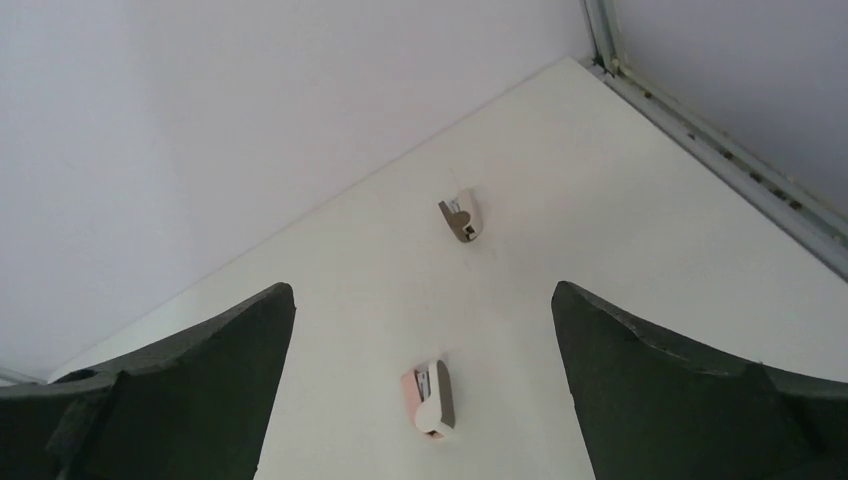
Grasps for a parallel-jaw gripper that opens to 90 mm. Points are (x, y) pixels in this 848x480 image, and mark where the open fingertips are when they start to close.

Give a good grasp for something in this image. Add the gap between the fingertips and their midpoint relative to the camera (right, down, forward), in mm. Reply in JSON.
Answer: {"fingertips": [[401, 412], [460, 393]], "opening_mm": 60, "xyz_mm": [2, 145, 382]}

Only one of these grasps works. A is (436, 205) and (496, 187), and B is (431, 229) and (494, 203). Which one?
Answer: B

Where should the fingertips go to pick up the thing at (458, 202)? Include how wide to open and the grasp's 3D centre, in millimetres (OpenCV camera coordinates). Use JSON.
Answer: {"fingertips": [[444, 227], [481, 207]], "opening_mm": 49, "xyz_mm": [41, -27, 504]}

